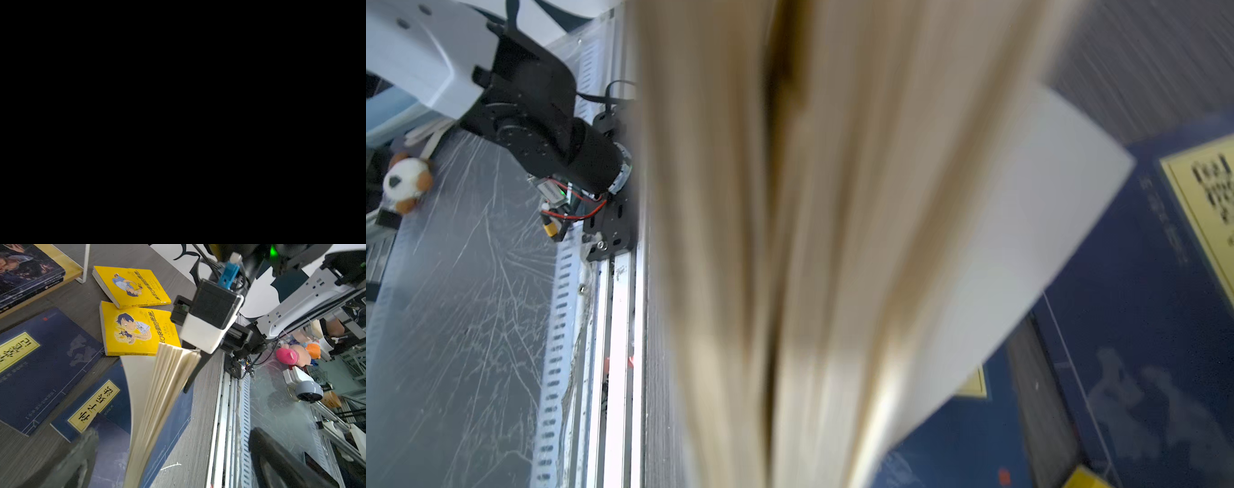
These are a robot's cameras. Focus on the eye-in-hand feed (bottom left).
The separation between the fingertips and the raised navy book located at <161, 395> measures 0.029m.
